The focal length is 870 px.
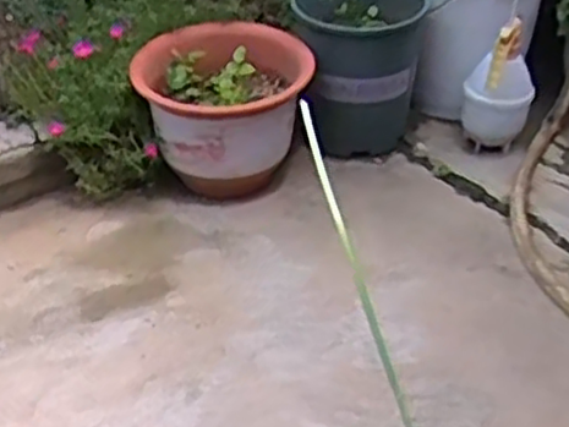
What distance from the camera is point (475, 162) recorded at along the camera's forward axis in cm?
191.9

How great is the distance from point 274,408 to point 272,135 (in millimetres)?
550

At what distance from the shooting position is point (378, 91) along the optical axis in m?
1.857

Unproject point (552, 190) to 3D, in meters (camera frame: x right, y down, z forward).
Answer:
(0.542, -0.046, 1.850)

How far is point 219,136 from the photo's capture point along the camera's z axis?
5.360 feet

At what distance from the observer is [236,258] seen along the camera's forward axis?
159.6 centimetres

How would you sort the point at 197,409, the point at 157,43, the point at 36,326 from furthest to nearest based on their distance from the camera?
1. the point at 157,43
2. the point at 36,326
3. the point at 197,409

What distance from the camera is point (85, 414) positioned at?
1291mm

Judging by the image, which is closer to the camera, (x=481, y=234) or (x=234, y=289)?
(x=234, y=289)

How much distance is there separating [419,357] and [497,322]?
0.522 feet

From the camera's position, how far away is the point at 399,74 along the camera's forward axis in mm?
1838

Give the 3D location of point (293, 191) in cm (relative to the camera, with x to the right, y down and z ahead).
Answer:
(1.6, -4.5, 179.4)

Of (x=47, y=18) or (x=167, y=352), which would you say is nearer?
(x=167, y=352)

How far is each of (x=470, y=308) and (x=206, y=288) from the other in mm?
464

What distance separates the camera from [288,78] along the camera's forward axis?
1.771 m

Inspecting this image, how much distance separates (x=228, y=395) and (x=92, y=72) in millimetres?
687

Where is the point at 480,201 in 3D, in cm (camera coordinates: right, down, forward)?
(39.6, -2.4, 183.3)

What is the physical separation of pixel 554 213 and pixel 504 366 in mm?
454

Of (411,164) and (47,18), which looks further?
(411,164)

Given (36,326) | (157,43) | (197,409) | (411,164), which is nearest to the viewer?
(197,409)

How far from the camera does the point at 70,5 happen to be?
1717mm

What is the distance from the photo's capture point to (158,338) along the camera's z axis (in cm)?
141.9

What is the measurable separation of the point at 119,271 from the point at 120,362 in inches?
9.02
